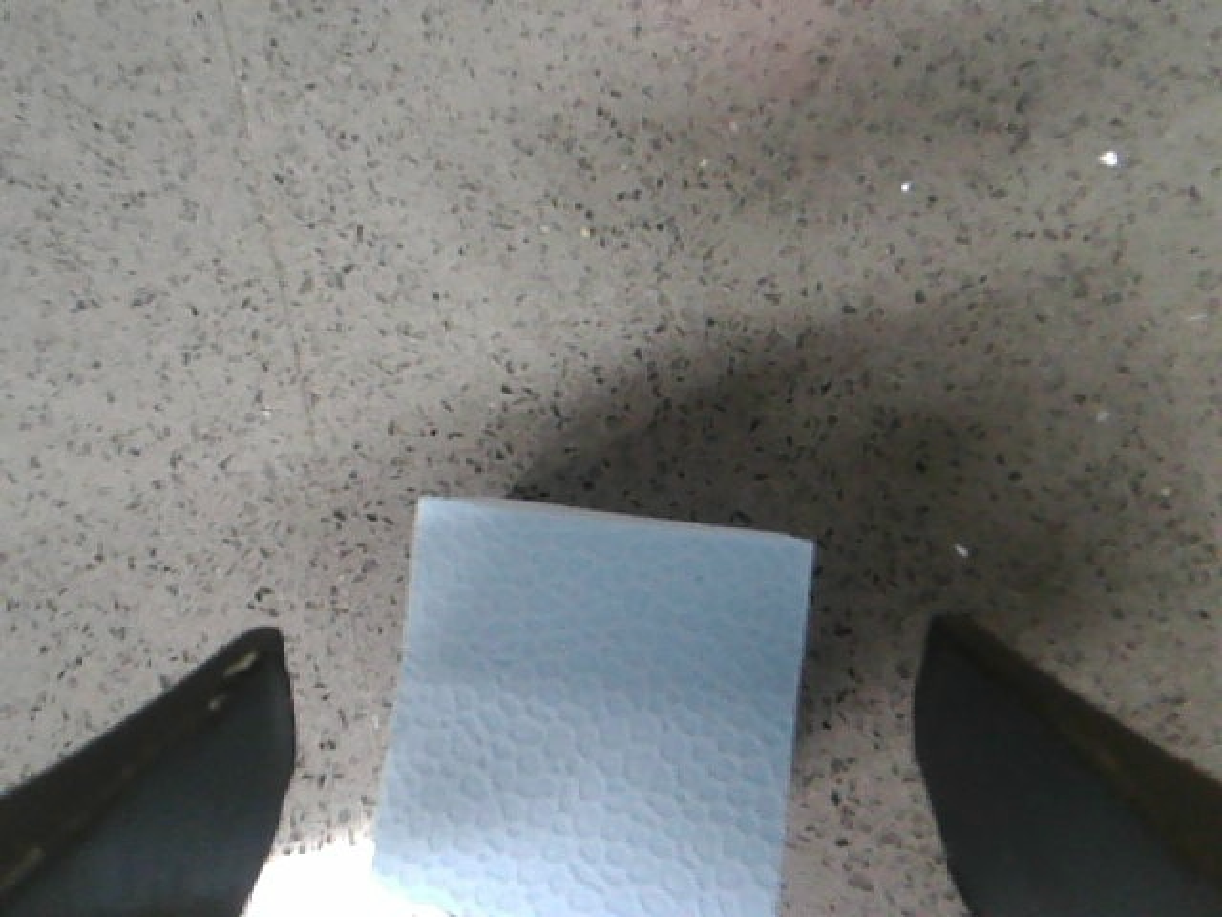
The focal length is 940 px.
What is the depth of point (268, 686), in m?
0.107
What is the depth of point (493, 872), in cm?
13.6
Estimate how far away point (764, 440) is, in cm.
19.9
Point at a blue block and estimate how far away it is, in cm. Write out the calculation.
Pixel: (592, 740)
Endpoints: (397, 700), (790, 740)
Size in pixels = sqrt((790 - 397)^2 + (740 - 700)^2) = 395 px
Real size ≈ 5.8 cm
Distance from the camera = focal length * real size / size in pixels = 940 * 5.8 / 395 = 13.8 cm
